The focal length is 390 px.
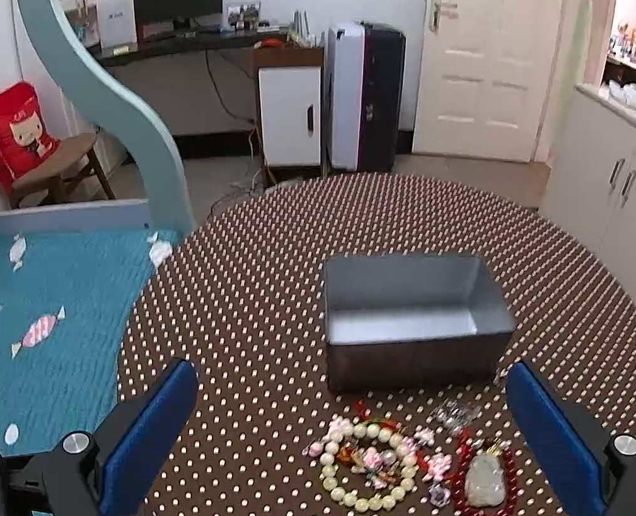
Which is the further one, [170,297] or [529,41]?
[529,41]

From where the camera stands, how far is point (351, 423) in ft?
0.91

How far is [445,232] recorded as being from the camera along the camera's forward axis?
46.6 cm

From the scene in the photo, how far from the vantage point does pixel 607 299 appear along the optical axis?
14.20 inches

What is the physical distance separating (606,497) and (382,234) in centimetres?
42.5

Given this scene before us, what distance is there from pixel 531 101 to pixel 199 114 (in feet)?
6.75

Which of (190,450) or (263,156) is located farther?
(263,156)

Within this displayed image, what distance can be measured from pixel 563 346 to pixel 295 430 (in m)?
0.27

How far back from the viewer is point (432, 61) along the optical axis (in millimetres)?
1894

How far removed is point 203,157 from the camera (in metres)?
2.32

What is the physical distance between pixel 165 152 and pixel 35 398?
58.8cm

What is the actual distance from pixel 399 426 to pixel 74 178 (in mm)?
1755

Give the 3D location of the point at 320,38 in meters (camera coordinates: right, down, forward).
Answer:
(-0.006, -1.116, 1.747)

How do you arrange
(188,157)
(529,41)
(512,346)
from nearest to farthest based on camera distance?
1. (512,346)
2. (529,41)
3. (188,157)

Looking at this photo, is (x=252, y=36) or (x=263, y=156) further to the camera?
(x=263, y=156)

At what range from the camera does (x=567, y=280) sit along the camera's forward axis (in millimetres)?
389

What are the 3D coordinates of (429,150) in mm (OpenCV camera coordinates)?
(684, -670, 2259)

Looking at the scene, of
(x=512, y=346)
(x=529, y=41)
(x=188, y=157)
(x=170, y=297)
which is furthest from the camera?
(x=188, y=157)

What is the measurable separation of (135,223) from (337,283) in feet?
2.50

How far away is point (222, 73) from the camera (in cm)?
204.0

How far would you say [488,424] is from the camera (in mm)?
269

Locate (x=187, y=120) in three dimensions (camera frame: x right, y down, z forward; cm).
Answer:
(-83.4, -85.7, 223.3)

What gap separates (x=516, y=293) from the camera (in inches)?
14.91
